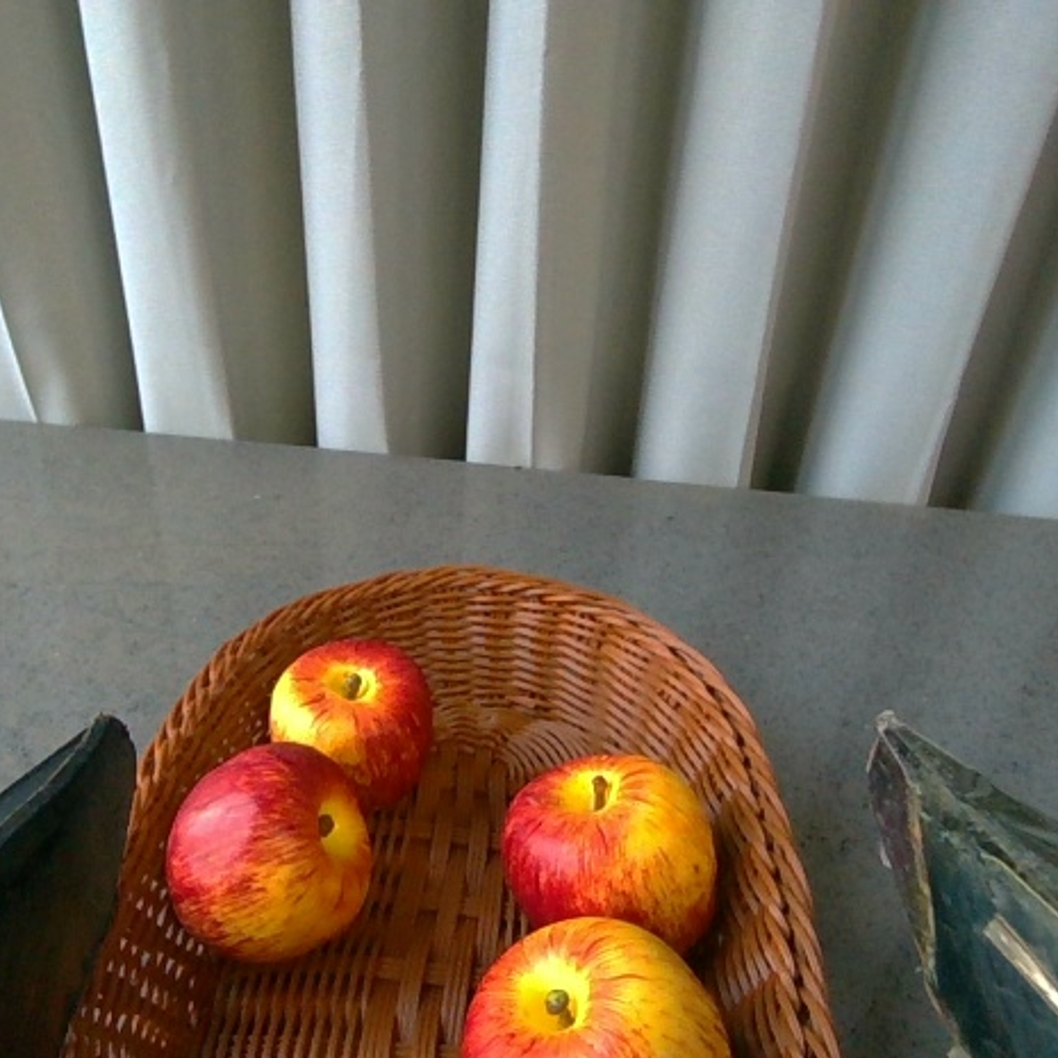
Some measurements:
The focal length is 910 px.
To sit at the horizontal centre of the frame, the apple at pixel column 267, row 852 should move right.
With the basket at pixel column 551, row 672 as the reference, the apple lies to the left in the picture.
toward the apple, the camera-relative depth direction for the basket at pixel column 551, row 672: closer
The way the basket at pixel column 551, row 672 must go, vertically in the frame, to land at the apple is down.
